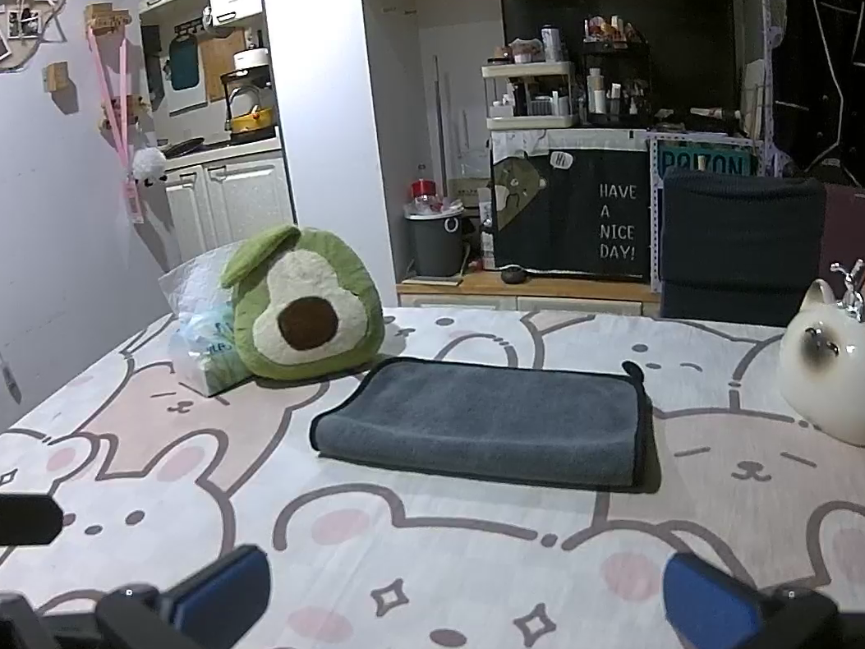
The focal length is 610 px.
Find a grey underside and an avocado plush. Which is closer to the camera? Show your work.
Grey underside: at (567, 429), depth: about 54.9 cm
Avocado plush: at (306, 302), depth: about 67.0 cm
Comparison: 54.9 < 67.0
Closer: grey underside
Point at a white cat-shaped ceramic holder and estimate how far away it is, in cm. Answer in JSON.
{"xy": [849, 373], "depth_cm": 47.9}
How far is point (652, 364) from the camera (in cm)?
66.4
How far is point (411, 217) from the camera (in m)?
2.379
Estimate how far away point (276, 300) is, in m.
0.667
